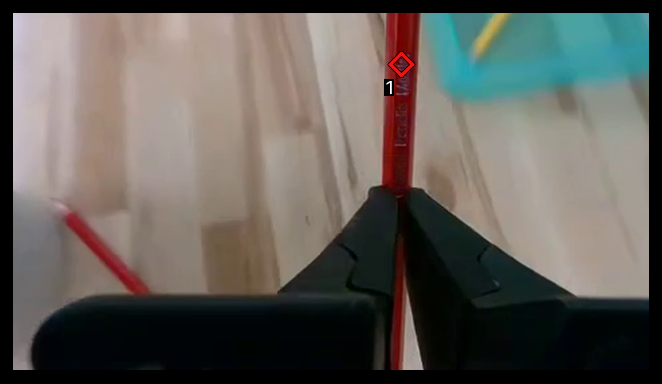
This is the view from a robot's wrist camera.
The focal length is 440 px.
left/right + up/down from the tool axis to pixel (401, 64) 0.2 centimetres to the left and 3.7 centimetres up
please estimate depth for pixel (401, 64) About 9.7 centimetres
